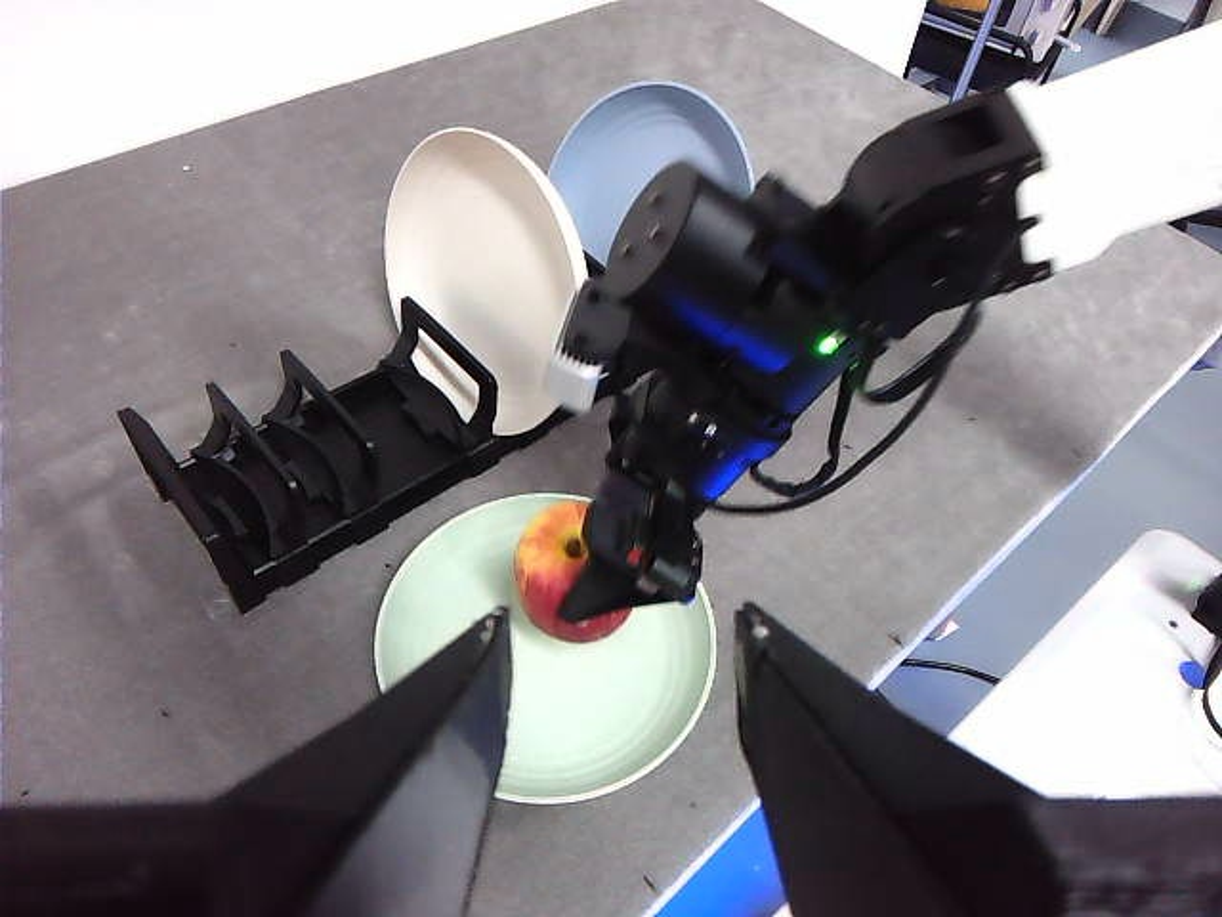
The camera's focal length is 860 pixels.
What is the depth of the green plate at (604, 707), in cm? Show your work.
Real size ~ 19.7 cm
Edge pixels: (432, 535), (667, 754)
Apparent size = sqrt((667 - 432)**2 + (754 - 535)**2) = 321 px
Depth = focal length * real size / apparent size = 860 * 19.7 / 321 = 52.8 cm
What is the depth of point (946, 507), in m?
0.630
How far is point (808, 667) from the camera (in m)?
0.107
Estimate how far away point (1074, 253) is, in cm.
33.4
